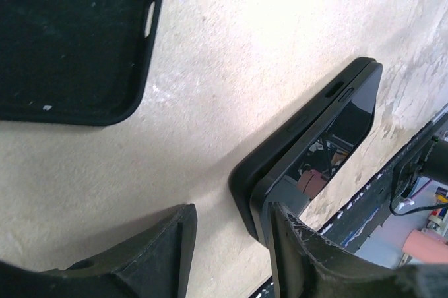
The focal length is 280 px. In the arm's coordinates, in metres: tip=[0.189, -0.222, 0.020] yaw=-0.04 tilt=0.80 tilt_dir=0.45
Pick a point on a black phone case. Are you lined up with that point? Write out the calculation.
Black phone case: pixel (253, 167)
Where the gripper would land if lowered vertically: (212, 194)
Offset right in the image ≈ 0.021 m
Offset up in the image ≈ 0.014 m
Image right, in the arm's axes = (cos(yaw), sin(yaw)) = (cos(-0.04), sin(-0.04)) = (0.999, -0.040)
Image up, in the arm's axes = (-sin(yaw), cos(yaw)) = (0.040, 0.999)
Move = offset right × image right + offset up × image up = 0.021 × (0.999, -0.040) + 0.014 × (0.040, 0.999) = (0.022, 0.013) m
Goal = tip + move = (0.189, -0.222) + (0.022, 0.013) = (0.211, -0.209) m
Distance to move = √(0.022² + 0.013²) = 0.026 m
Lined up (within 0.02 m)? 0.026 ≥ 0.02, so no
